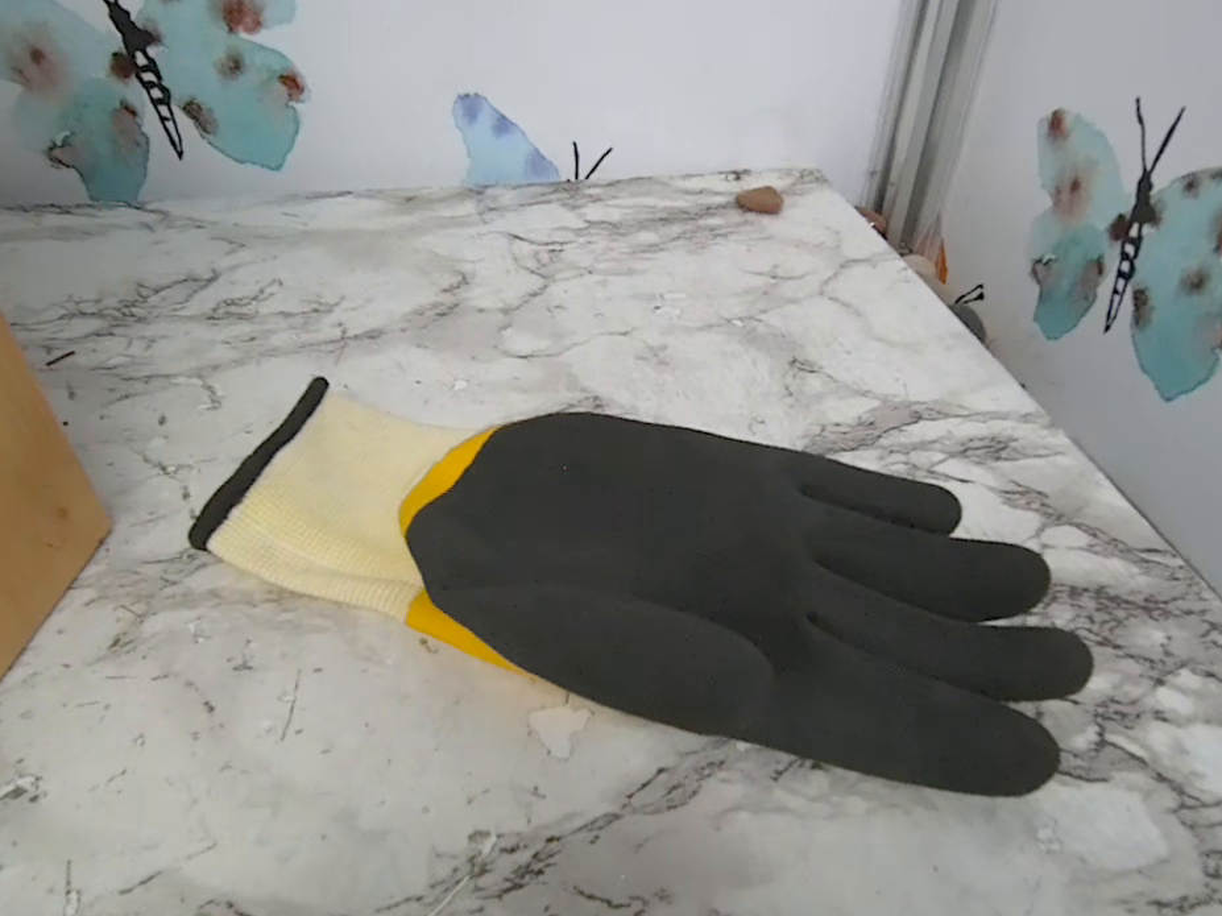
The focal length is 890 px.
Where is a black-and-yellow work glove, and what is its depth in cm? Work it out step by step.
Position in the image: (744, 591)
Opposite edges: (239, 468), (1088, 674)
Size in the image = √((1088 - 239)² + (674 - 468)²) = 874 px
Actual size ≈ 24.1 cm
Distance = focal length · actual size / size in the image = 890 · 24.1 / 874 = 24.5 cm
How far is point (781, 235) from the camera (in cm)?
44.4
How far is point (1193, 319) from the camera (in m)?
0.35
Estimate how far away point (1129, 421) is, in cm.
38.2
